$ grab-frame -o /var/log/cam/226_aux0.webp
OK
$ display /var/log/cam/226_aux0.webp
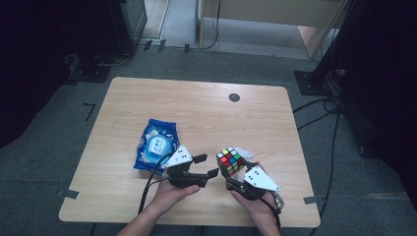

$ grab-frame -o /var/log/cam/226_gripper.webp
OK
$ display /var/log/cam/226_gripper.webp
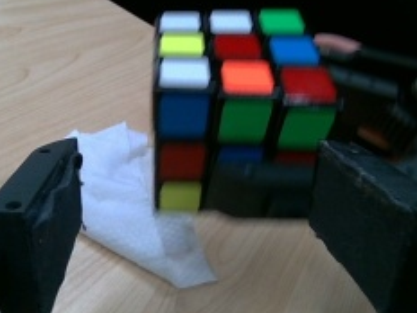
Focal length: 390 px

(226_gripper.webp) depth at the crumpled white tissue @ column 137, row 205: 255 mm
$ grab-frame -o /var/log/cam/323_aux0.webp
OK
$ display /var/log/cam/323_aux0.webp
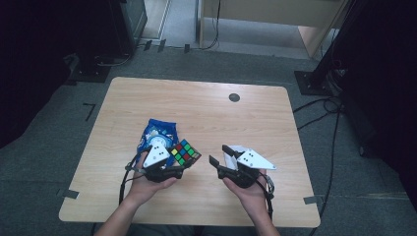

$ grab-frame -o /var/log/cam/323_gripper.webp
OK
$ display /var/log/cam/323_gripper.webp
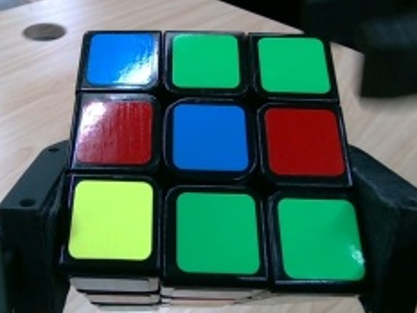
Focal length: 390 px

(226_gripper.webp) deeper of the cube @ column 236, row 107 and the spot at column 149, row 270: The spot at column 149, row 270
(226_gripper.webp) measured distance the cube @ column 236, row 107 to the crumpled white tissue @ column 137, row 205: 157 mm
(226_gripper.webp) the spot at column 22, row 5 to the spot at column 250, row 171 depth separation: 281 mm
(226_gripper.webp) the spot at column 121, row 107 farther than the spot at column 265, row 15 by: 185 mm
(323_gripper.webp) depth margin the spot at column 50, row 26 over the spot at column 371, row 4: 273 mm
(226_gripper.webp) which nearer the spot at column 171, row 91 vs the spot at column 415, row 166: The spot at column 171, row 91
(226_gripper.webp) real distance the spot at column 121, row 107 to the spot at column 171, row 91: 233 mm
